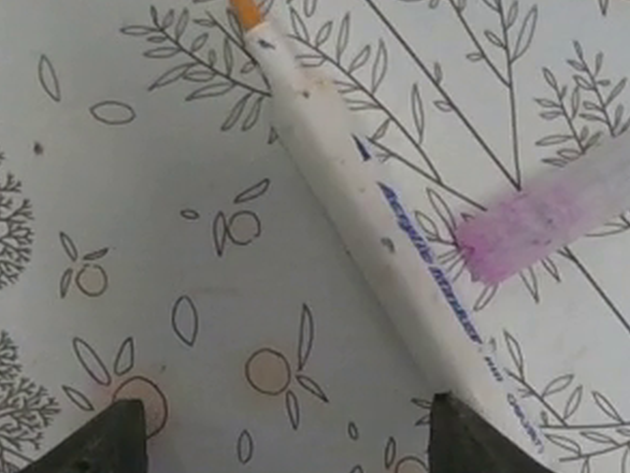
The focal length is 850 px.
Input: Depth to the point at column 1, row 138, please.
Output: 147 mm.
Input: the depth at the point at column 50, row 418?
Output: 149 mm.
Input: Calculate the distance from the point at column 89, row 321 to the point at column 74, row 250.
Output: 13 mm.
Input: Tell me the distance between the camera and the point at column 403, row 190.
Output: 154 mm.
